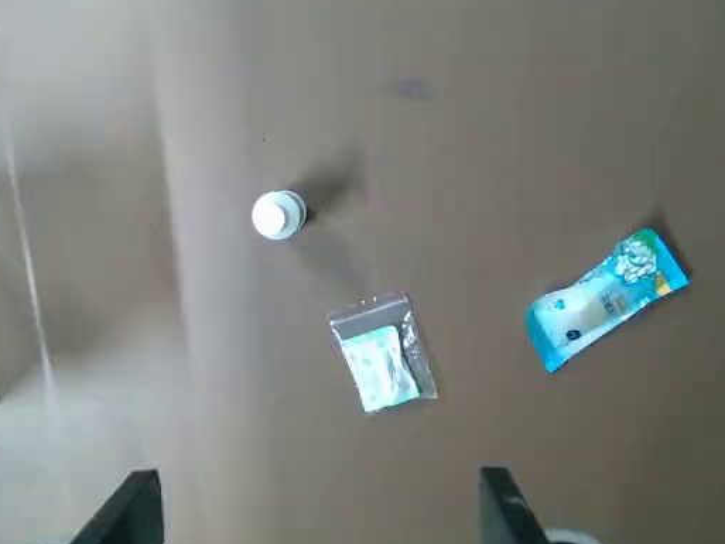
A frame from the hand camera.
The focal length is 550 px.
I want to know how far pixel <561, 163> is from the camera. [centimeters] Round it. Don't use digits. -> Fifty-seven centimetres
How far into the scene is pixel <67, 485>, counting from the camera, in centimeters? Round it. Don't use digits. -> Sixty-five centimetres
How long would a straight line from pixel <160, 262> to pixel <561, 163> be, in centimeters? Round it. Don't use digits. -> Forty-four centimetres
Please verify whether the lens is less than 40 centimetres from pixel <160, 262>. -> Nope
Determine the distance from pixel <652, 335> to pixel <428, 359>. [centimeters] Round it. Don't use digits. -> Twenty-four centimetres
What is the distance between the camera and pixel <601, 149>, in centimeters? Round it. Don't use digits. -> Fifty-six centimetres
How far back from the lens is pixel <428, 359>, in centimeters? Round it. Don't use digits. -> Sixty-one centimetres
